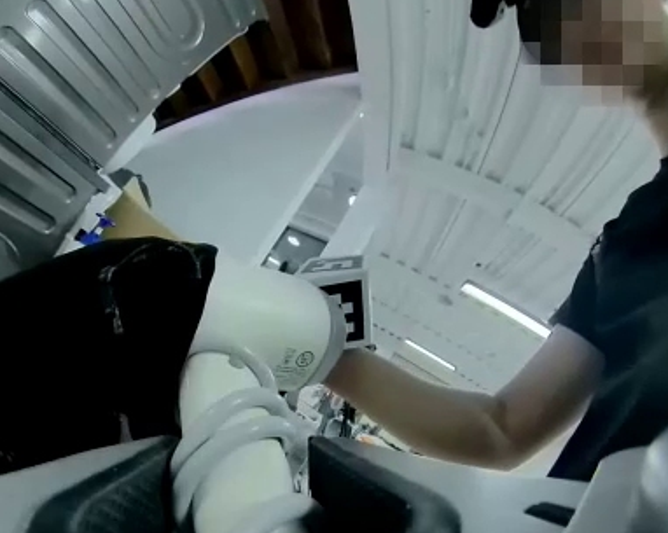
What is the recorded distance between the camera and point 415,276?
3.894 meters

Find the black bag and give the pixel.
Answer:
[35, 371]

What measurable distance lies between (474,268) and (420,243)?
674 millimetres

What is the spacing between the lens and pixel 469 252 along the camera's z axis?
9.617ft

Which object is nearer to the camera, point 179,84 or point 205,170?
point 179,84

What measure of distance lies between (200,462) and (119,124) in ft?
2.568

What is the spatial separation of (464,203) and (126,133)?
2.579m

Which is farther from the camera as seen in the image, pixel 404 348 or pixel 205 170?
pixel 404 348

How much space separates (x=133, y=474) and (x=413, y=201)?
9.707 ft

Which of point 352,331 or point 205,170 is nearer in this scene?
point 352,331

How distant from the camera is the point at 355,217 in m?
2.380

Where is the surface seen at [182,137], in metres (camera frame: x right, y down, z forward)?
(-1.128, -1.100, 1.810)

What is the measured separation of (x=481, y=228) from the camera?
256.4cm

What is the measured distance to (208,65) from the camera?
1.478 meters

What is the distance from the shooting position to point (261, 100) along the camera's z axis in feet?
6.078

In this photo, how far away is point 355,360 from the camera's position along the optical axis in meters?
0.239

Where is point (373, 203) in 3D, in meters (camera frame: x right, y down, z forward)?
(0.355, -0.553, 2.426)

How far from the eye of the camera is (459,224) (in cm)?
270.1

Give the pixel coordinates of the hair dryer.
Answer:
(271, 327)
